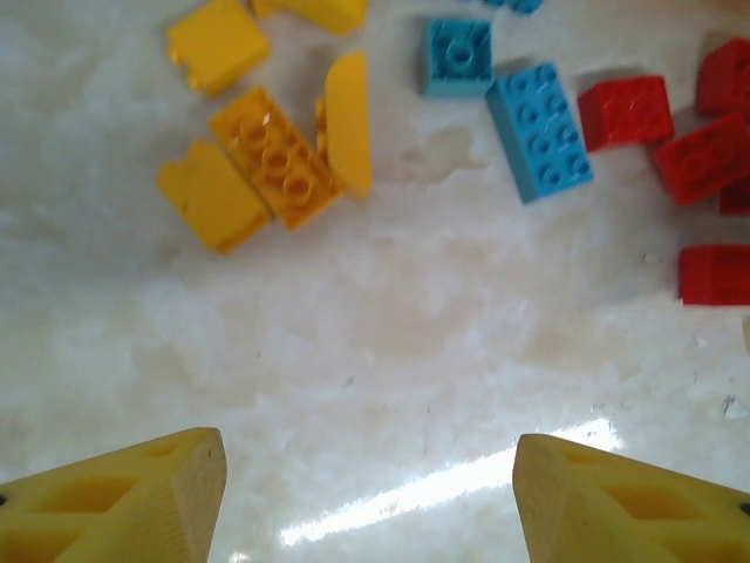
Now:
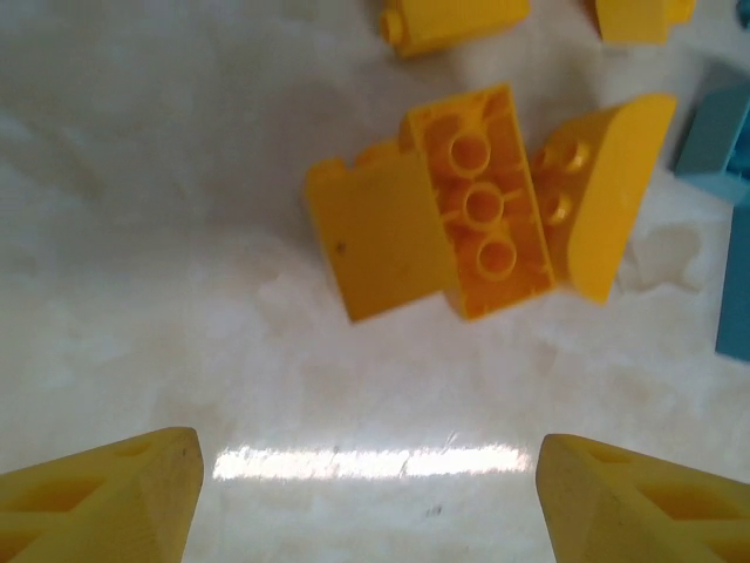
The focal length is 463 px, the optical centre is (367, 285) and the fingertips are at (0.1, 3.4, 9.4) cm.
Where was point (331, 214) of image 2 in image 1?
[173, 191]
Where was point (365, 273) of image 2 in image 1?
[205, 217]
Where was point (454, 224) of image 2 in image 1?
[266, 178]
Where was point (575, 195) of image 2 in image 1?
[325, 131]
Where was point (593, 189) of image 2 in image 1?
[330, 124]
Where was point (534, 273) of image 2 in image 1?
[327, 188]
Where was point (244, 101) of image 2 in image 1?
[127, 155]
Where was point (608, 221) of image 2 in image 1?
[349, 138]
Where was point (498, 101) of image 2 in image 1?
[261, 96]
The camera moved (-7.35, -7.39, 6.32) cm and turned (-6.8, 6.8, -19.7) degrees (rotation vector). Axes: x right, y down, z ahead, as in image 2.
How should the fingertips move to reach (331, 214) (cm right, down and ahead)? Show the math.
In image 1: (173, 191)
Lens distortion: small
Corrected for the turn = (173, 191) rotated by (6.8, -6.8, 19.7) degrees = (154, 49)
Parallax in x = 154 - 331 = -177 px
Pixels from centre = 154 - 367 = -213 px
Depth = (focal length * move right - pixels from centre * move ahead) / parallax = (463 * (-7.35) - (-213) * 6.32) / (-177) = (-3403.05 - (-1346.16)) / (-177) = -2056.89 / (-177) = 11.6 cm
Right of the camera = (x - centre x) * depth / focal length = (331 - 367) * 11.6 / 463 = -0.9 cm
Down from the camera = (y - centre y) * depth / focal length = (214 - 285) * 11.6 / 463 = -1.8 cm
From the fingertips = (right, down, depth) - fingertips = (-0.9, -1.8, 11.6) - (0.1, 3.4, 9.4) = (-1.0, -5.2, 2.2) cm
Would the fingertips close on that exact spot? no
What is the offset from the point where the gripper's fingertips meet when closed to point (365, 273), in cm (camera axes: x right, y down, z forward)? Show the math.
In image 1: (205, 217)
Lens distortion: small
Corrected for the turn = (205, 217) rotated by (6.8, -6.8, 19.7) degrees = (180, 91)
Parallax in x = 180 - 365 = -185 px
Pixels from centre = 180 - 367 = -187 px
Depth = (focal length * move right - pixels from centre * move ahead) / parallax = (463 * (-7.35) - (-187) * 6.32) / (-185) = (-3403.05 - (-1181.84)) / (-185) = -2221.21 / (-185) = 12.0 cm
Right of the camera = (x - centre x) * depth / focal length = (365 - 367) * 12.0 / 463 = -0.1 cm
Down from the camera = (y - centre y) * depth / focal length = (273 - 285) * 12.0 / 463 = -0.3 cm
From the fingertips = (right, down, depth) - fingertips = (-0.1, -0.3, 12.0) - (0.1, 3.4, 9.4) = (-0.2, -3.7, 2.6) cm
Would the fingertips close on that exact spot? no
